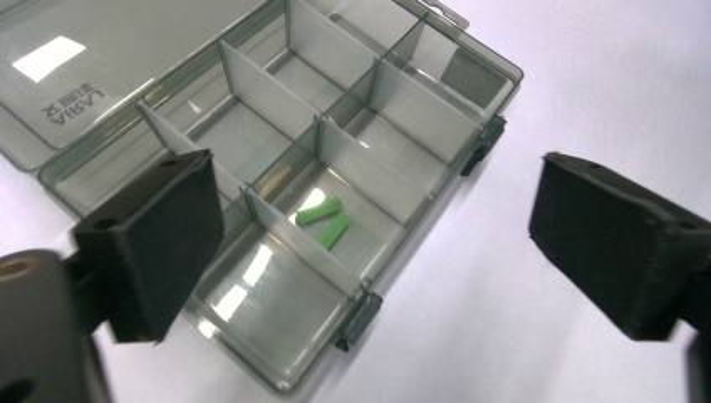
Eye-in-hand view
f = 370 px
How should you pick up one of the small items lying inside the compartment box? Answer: Reach in from above and pinch gently, avoiding the dividers.
For this image, determine the depth of the box at column 277, row 168. (in m) Leave out the unit. Answer: 0.162
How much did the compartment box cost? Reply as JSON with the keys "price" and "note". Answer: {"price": null, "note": "The price can't be told from the photo."}
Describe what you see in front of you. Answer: A see-through grey plastic compartment box lies open on a pale surface, with its lid folded back to the upper left. Two small green pieces rest in one of its compartments. Dark gripper fingers are visible at the left and right edges of the view.
How much distance separates the camera from the spot at pixel column 622, row 371? (in m) Leave out the unit. Answer: 0.188
